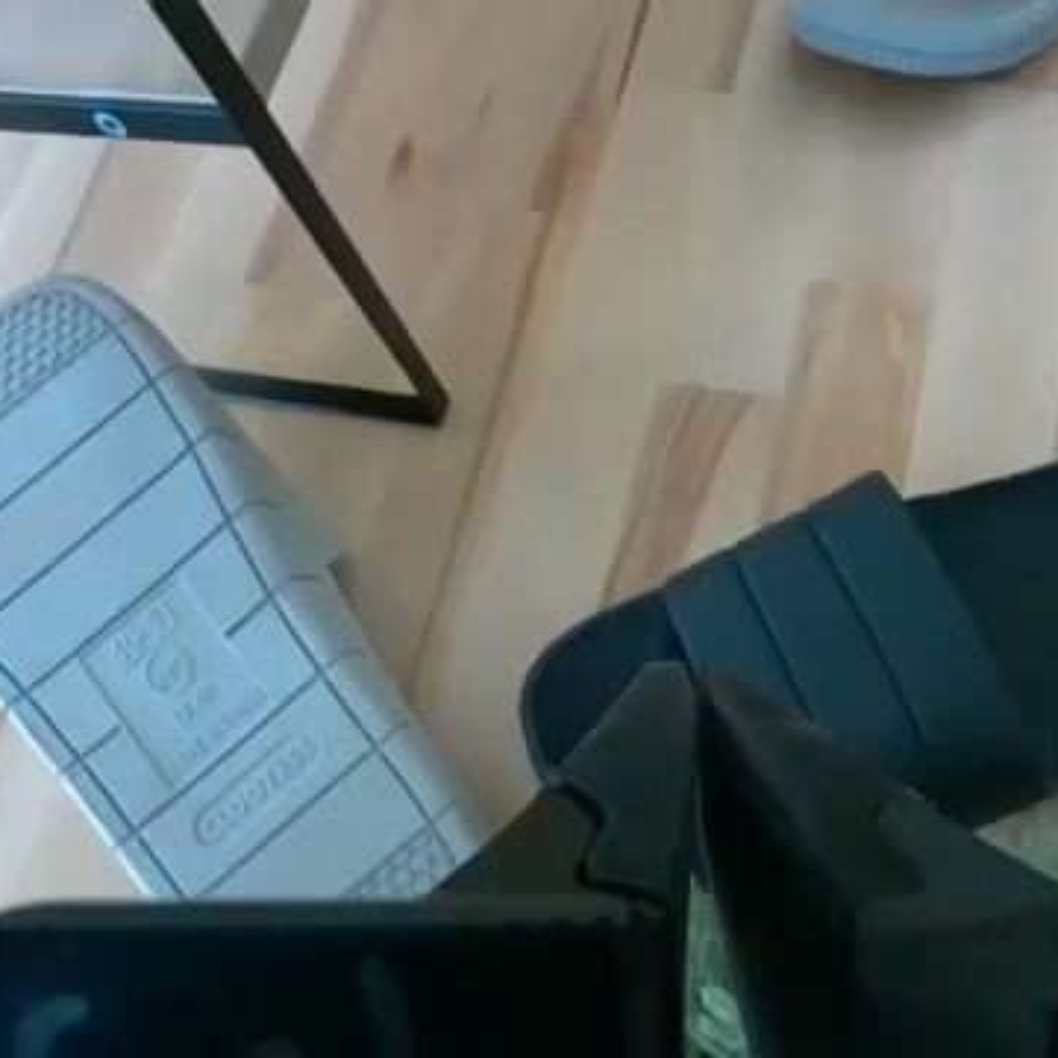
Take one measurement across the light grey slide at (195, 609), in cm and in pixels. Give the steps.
True span ≈ 9.6 cm
Edges: (33, 739), (309, 520)
Span in pixels = √((309 - 33)² + (739 - 520)²) = 352 px
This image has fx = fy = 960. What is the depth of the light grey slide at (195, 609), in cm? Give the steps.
Distance = focal length × true span / span in pixels = 960 × 9.6 / 352 = 26.2 cm
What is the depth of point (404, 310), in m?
0.360
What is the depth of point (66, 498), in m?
0.274
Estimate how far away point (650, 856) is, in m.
0.063
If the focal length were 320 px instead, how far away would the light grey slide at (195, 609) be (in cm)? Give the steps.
Distance = focal length × true span / span in pixels = 320 × 9.6 / 352 = 8.7 cm
